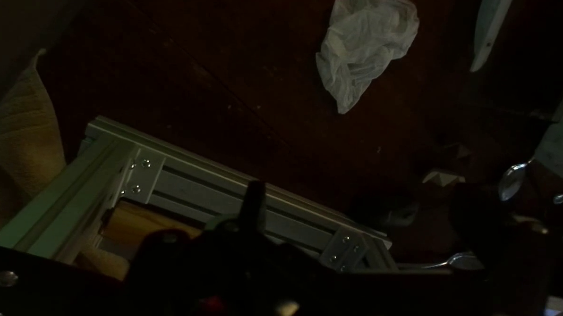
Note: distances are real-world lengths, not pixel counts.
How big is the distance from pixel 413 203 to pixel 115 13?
0.505 meters

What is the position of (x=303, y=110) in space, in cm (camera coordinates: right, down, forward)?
(3.2, -6.9, 49.4)

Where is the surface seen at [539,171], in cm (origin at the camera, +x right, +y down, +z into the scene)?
(42.8, 2.2, 56.3)

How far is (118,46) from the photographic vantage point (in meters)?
0.438

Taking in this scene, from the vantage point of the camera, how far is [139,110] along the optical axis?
0.471 metres

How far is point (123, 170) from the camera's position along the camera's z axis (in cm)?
42.1

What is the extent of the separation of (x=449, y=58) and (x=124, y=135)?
45.5 centimetres

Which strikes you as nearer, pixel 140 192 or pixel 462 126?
pixel 140 192

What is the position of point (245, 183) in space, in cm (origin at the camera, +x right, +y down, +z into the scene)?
(-5.1, 3.6, 49.6)

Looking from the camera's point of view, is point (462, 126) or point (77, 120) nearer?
point (77, 120)

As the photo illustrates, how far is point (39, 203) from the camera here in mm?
285

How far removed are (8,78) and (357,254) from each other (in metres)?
0.524

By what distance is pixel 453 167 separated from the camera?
1.770 feet

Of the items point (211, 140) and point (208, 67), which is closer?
point (208, 67)

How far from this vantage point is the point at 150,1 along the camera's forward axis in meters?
0.421

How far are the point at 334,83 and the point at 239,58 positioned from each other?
0.430ft

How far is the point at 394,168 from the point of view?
54.9 centimetres

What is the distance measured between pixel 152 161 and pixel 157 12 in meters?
0.184

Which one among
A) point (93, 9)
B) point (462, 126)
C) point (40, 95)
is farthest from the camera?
point (462, 126)

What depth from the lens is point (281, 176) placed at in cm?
53.5

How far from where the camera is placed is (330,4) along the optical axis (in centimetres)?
43.9

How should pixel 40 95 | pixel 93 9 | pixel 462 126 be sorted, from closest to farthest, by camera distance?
pixel 93 9 < pixel 40 95 < pixel 462 126

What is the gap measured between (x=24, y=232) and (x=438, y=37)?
50.4 centimetres
